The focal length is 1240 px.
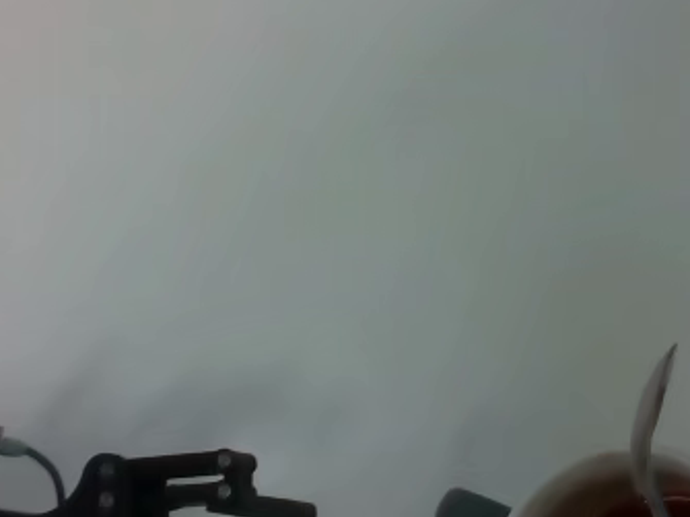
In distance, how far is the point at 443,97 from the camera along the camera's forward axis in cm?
55.9

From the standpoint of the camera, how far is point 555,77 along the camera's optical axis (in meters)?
0.539

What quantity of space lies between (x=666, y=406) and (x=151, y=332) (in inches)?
9.32

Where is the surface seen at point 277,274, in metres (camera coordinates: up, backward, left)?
(-0.007, -0.556, 0.030)

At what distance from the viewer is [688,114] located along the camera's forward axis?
505mm

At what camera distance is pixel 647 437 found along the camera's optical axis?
435mm

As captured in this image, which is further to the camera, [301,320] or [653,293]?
[301,320]

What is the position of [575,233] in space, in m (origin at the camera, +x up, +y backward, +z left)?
(0.010, -0.503, -0.094)

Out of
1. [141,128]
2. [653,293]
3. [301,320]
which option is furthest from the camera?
[141,128]

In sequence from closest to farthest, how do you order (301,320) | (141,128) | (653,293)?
1. (653,293)
2. (301,320)
3. (141,128)

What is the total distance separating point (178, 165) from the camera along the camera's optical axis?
607mm

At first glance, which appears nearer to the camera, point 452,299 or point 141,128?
point 452,299

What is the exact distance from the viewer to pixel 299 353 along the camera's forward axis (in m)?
0.534

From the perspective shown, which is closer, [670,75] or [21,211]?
[670,75]

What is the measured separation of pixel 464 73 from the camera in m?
0.560

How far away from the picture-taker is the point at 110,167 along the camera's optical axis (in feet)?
2.049

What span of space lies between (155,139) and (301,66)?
3.21 inches

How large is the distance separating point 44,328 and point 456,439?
21.8 cm

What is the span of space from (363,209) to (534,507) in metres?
0.183

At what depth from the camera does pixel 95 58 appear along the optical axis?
66.1 cm

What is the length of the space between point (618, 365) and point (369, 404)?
104mm

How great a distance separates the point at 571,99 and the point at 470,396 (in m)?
0.138

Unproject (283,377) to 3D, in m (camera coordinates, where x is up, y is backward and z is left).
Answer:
(-0.051, -0.532, 0.026)
